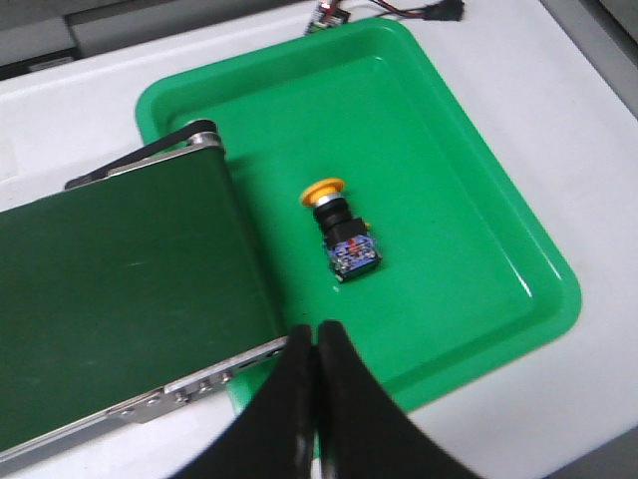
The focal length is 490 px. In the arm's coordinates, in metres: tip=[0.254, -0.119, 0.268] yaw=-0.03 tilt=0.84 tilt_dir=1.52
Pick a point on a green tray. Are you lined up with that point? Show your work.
Green tray: at (473, 286)
Spot straight below the gripper: (321, 444)
Gap right in the picture ≈ 0.121 m
Gap up in the picture ≈ 0.110 m
Picture right, in the arm's axes = (cos(yaw), sin(yaw)) = (cos(-0.03), sin(-0.03)) = (1.000, -0.030)
Picture up, in the arm's axes = (-sin(yaw), cos(yaw)) = (0.030, 1.000)
Move = gap right * picture right + gap up * picture up = 0.121 * (1.000, -0.030) + 0.110 * (0.030, 1.000) = (0.124, 0.106) m
Target = tip + move = (0.254, -0.119) + (0.124, 0.106) = (0.378, -0.013) m
Length of the move = sqrt(0.124^2 + 0.106^2) = 0.163 m
Lined up (within 0.02 m)? 0.163 >= 0.02, so no
